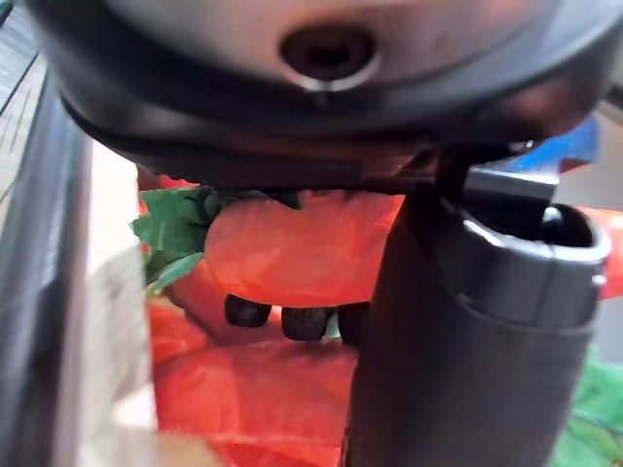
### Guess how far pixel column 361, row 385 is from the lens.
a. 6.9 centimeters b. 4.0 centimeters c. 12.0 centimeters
a

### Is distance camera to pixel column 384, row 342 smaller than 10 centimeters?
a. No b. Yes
b

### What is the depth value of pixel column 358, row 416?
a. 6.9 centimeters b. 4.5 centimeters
a

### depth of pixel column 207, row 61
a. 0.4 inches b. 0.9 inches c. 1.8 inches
c

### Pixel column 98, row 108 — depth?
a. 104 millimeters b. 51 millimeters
b

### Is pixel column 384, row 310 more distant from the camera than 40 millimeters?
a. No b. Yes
b

